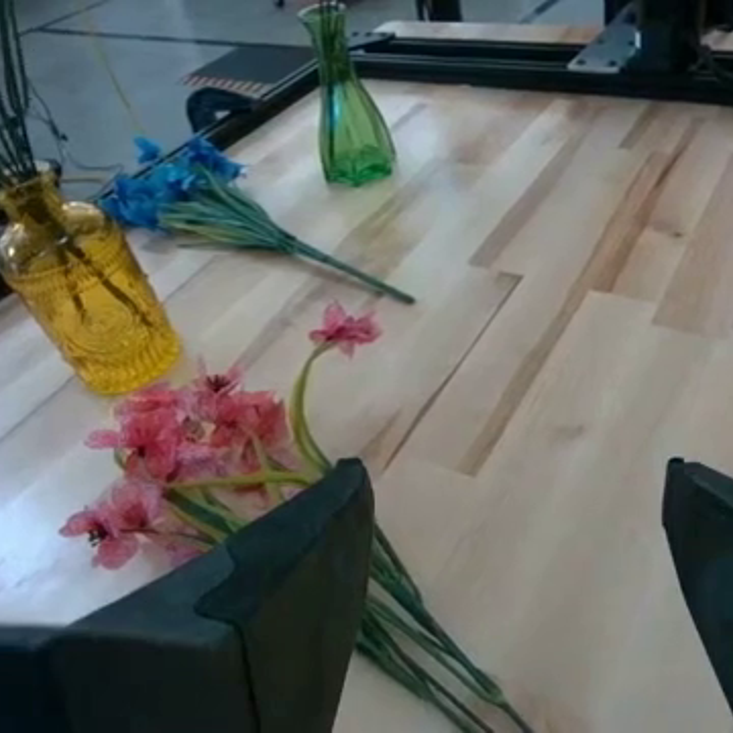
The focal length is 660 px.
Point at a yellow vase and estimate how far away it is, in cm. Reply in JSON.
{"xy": [64, 257], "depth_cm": 34.9}
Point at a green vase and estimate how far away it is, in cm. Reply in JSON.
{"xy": [359, 153], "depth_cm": 54.3}
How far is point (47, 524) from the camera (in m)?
0.329
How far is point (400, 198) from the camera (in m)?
0.522
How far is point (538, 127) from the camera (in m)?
0.580
